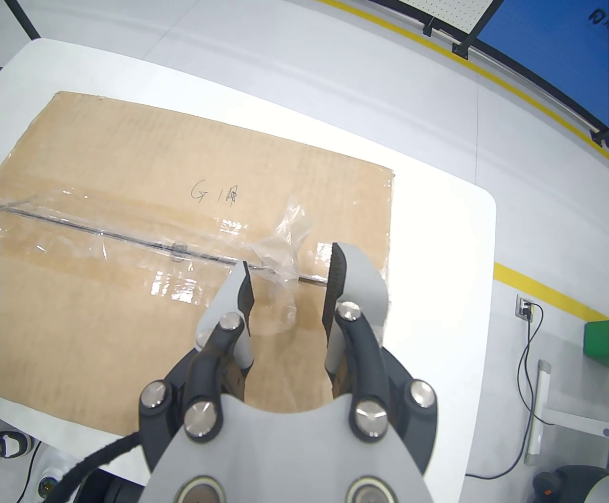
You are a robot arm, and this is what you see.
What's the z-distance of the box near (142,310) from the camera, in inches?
Estimated at 6.0 in.
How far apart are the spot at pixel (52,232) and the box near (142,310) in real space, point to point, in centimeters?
About 9.0 cm.
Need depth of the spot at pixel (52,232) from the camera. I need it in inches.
About 6.1 in from the camera.
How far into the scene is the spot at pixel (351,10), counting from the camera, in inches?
Approximately 60.9 in.
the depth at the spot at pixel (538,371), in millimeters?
It's 1010 mm away.
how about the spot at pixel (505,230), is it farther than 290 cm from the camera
No
